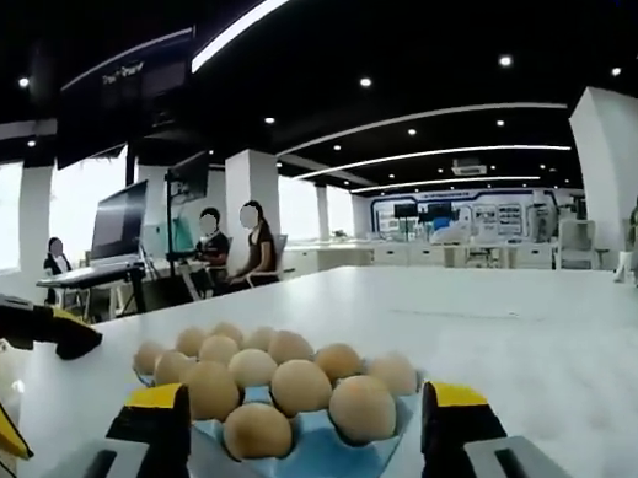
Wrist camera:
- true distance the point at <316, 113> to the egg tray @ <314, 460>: 4.2 m
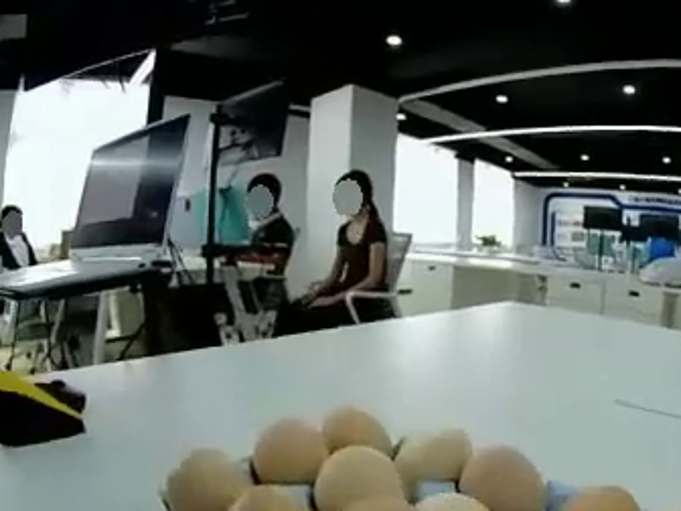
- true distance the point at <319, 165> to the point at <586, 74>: 3.2 m
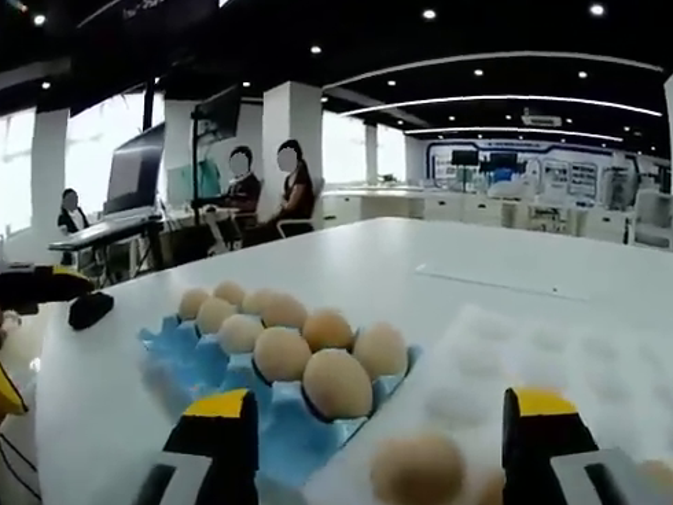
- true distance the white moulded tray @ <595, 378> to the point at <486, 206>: 2.6 m
